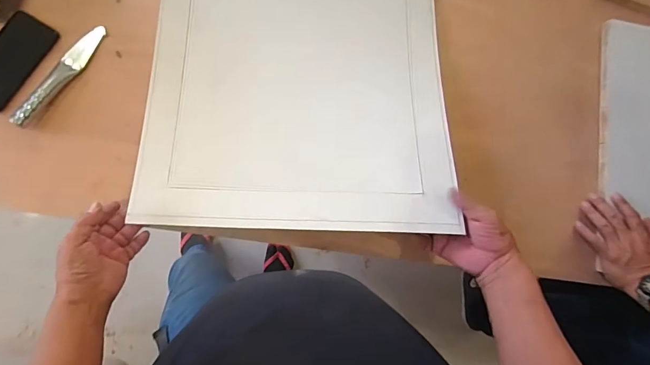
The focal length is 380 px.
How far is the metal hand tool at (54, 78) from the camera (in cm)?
59.5
